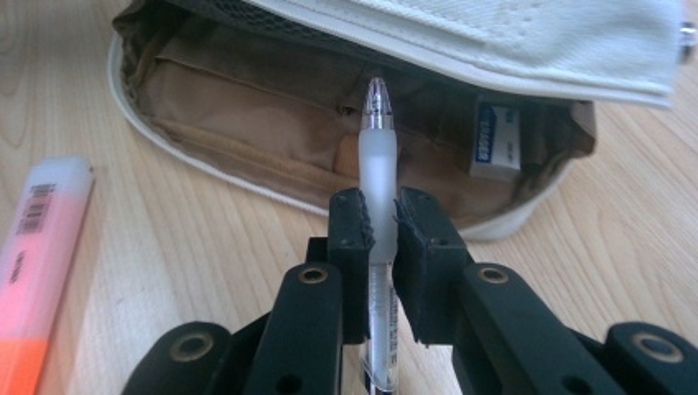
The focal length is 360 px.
Depth comparison of the point at x=63, y=346 and the point at x=37, y=73: the farther is the point at x=37, y=73.
Between the point at x=371, y=181 and the point at x=628, y=50, the distance is 74mm.
Measured from the camera, the closer of the point at x=628, y=50 and the point at x=213, y=305 is the point at x=628, y=50.
In this image, the depth of the point at x=371, y=181 is roughly 91mm.
From the lens, the point at x=660, y=178 is about 158mm away.
The Euclidean distance from the point at x=63, y=346 to the point at x=422, y=208 measures 153mm.
A string stretched from the point at x=660, y=178 to the point at x=37, y=73 would measure 332mm.
The point at x=422, y=208 sits 88mm from the camera.
